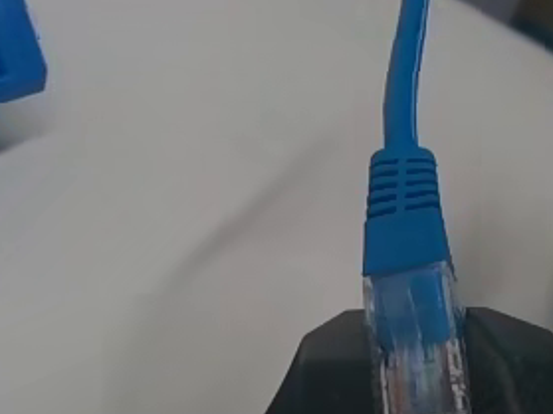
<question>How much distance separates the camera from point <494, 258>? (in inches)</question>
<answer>11.5 inches</answer>
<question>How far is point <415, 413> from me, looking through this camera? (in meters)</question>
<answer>0.087 meters</answer>
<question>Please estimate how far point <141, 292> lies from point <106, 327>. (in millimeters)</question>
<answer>17 millimeters</answer>
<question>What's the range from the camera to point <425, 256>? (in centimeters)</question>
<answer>9.3 centimeters</answer>
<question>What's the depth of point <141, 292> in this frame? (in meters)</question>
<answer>0.209 meters</answer>
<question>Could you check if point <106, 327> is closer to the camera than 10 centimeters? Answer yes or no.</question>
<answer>No</answer>
